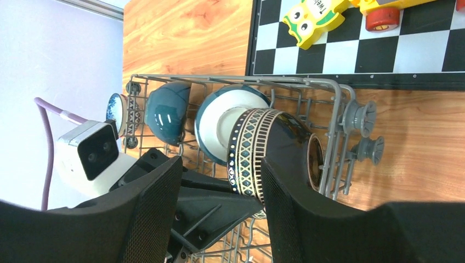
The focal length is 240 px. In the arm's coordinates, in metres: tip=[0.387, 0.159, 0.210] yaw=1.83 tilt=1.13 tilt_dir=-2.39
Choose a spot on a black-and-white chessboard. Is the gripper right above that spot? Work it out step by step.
Black-and-white chessboard: pixel (409, 57)
Going straight down, the gripper lands at: (338, 153)
Offset right in the picture ≈ 0.076 m
Offset up in the picture ≈ 0.092 m
Picture right, in the arm's axes = (cos(yaw), sin(yaw)) = (cos(1.83), sin(1.83)) = (-0.256, 0.967)
Picture up, in the arm's axes = (-sin(yaw), cos(yaw)) = (-0.967, -0.256)
Move = offset right * picture right + offset up * picture up = 0.076 * (-0.256, 0.967) + 0.092 * (-0.967, -0.256) = (-0.108, 0.050) m
Target = tip + move = (0.387, 0.159) + (-0.108, 0.050) = (0.279, 0.209) m
Length of the move = sqrt((-0.108)^2 + 0.050^2) = 0.119 m
Lined up (within 0.02 m)? 0.119 >= 0.02, so no
